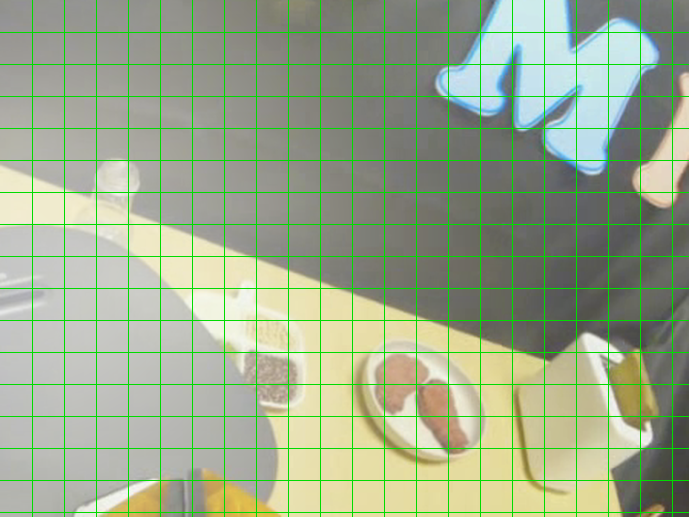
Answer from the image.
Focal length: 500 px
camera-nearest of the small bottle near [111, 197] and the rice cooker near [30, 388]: The rice cooker
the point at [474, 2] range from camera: 0.592 metres
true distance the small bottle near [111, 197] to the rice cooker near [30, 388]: 0.265 metres
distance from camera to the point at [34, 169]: 0.622 metres
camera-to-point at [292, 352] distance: 0.602 metres
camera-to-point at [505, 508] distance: 0.569 metres
